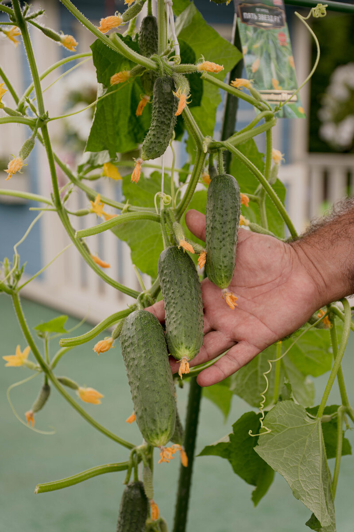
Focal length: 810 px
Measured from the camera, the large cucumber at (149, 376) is 26.7 in away.
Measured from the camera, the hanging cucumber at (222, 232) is 28.3 in away.
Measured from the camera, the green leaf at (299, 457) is 29.0 in away.
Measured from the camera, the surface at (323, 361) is 38.2 in away.
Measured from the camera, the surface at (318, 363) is 38.2 in away.
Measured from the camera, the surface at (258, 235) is 32.7 in away.
